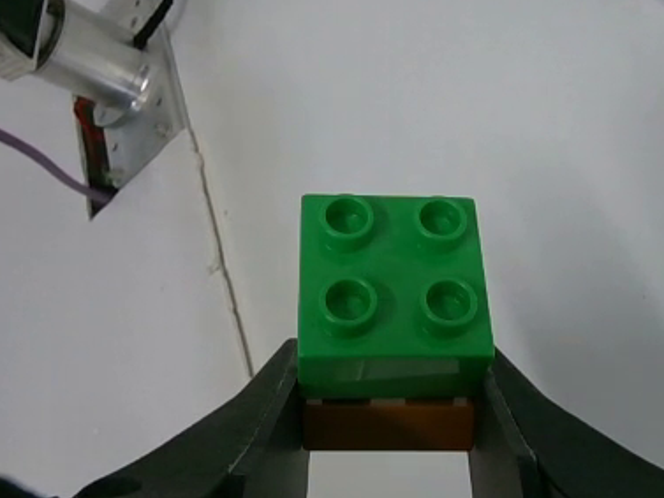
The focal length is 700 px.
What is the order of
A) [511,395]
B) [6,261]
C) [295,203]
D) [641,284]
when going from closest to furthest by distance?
[511,395], [641,284], [295,203], [6,261]

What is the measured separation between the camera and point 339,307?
11.1cm

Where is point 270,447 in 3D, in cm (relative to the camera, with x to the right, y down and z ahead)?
(-0.8, 2.7, 9.4)

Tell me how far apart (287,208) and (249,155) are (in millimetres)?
61

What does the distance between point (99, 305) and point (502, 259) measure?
0.35 meters

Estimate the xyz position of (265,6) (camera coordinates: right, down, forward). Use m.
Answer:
(-0.047, -0.175, 0.510)

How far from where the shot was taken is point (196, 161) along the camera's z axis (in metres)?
0.51

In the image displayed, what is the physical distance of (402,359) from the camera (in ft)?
0.35

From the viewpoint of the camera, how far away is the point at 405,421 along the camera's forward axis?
0.392 feet

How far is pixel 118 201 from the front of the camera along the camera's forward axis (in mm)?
570

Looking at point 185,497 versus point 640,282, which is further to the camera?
point 640,282

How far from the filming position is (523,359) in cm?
30.5

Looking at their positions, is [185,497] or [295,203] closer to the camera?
[185,497]

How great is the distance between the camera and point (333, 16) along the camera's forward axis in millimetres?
456

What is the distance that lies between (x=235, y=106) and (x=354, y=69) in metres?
0.11

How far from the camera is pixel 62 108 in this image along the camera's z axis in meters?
0.67

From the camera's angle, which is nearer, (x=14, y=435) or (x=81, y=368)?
(x=81, y=368)

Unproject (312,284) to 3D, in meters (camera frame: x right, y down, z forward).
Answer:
(-0.003, 0.006, 0.113)

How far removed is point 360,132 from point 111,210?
0.25 meters

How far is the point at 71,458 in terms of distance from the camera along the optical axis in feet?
1.75

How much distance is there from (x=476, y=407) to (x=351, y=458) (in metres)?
0.26

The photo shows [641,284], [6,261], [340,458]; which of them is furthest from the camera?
[6,261]

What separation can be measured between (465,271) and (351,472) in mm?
275
